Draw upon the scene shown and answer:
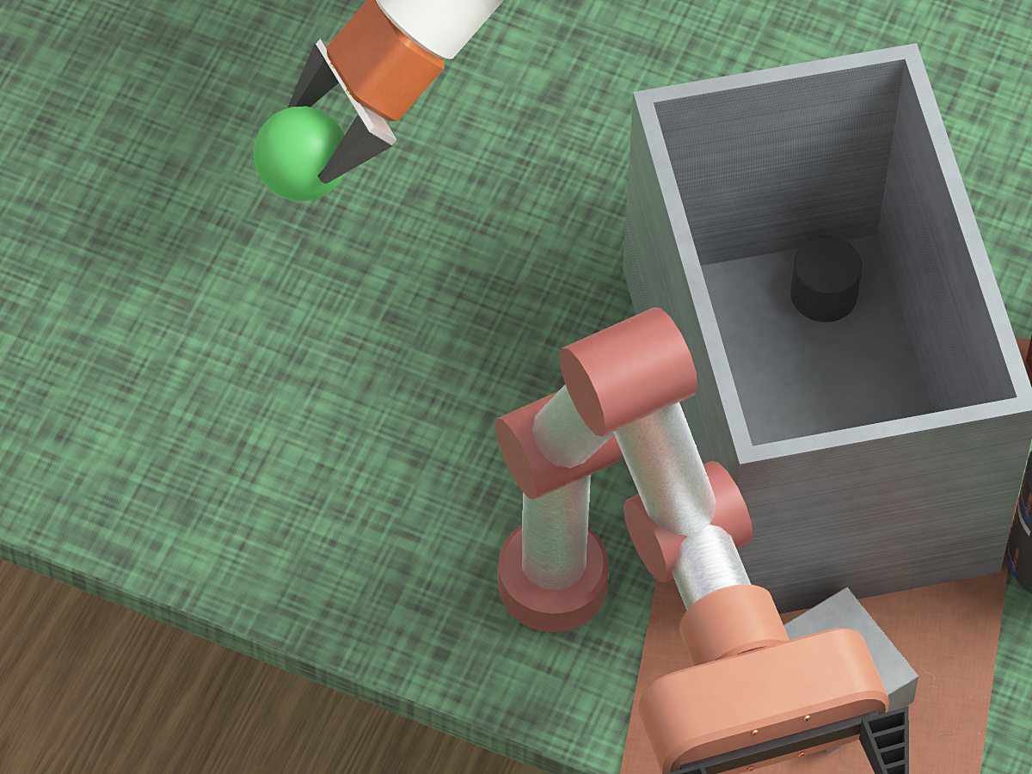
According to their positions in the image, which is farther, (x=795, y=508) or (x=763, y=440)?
(x=763, y=440)

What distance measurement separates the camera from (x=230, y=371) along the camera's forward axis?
2854 millimetres

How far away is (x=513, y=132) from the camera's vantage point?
296.5 centimetres

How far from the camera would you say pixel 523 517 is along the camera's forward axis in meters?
2.68

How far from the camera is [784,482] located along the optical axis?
2595mm

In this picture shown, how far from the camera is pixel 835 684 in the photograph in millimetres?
2457

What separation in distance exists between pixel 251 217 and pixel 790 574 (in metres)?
0.51

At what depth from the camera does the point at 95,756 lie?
3361 millimetres

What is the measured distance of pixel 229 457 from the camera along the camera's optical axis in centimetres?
281.7

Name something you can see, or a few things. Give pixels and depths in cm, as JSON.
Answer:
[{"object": "ball", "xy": [297, 152], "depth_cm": 276.2}]

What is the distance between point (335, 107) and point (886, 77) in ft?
1.49

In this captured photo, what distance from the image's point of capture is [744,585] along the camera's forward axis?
249.9 cm

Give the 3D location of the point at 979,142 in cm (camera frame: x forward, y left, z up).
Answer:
(296.5, -34.5, 18.2)

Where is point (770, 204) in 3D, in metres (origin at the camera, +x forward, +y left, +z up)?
(2.849, -0.182, 0.131)

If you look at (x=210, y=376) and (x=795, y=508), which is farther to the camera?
(x=210, y=376)

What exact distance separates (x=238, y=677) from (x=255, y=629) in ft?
2.17

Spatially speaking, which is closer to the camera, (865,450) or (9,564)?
(865,450)

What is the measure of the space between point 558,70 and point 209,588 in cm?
50.7
